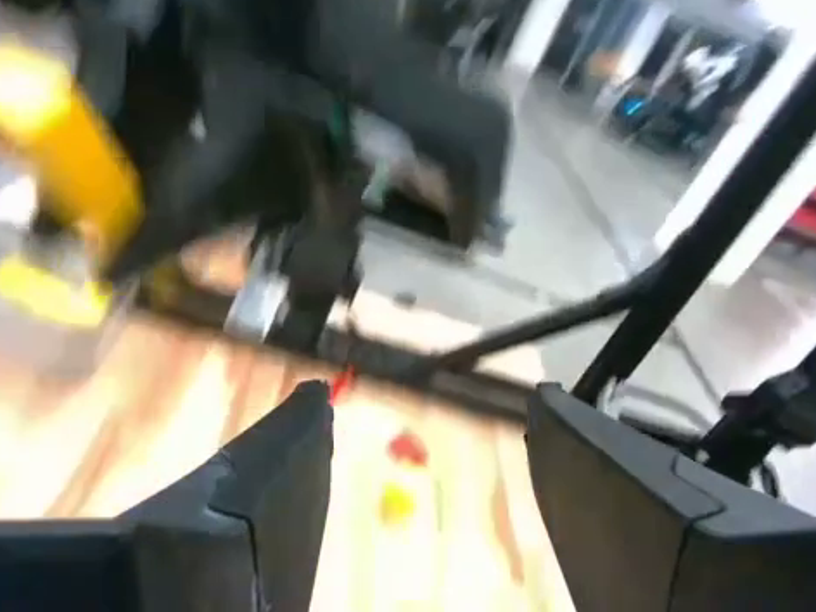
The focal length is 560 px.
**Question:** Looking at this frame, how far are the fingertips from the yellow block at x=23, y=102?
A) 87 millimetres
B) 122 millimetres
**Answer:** B)

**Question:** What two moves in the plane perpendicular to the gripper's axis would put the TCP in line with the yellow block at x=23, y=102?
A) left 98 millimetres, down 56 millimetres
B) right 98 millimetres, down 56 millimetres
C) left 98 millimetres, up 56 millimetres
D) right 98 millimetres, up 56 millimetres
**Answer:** C)

